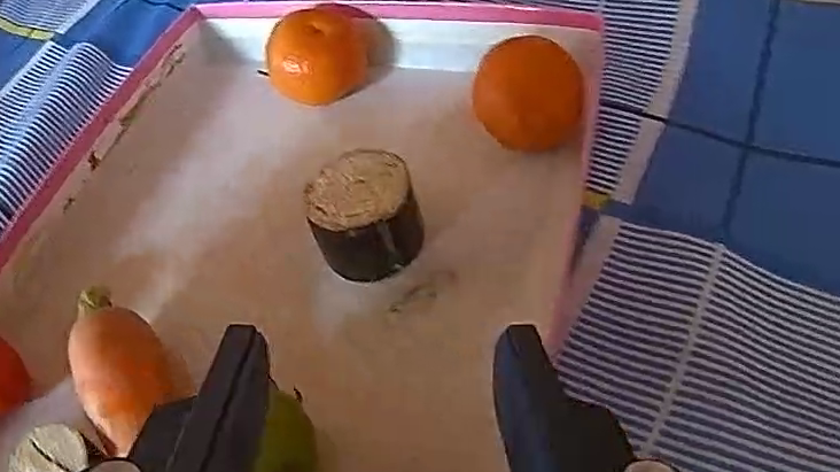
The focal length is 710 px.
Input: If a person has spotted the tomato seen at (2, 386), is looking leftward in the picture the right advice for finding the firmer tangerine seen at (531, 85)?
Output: no
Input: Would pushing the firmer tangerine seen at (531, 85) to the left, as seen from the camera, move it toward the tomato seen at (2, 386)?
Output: yes
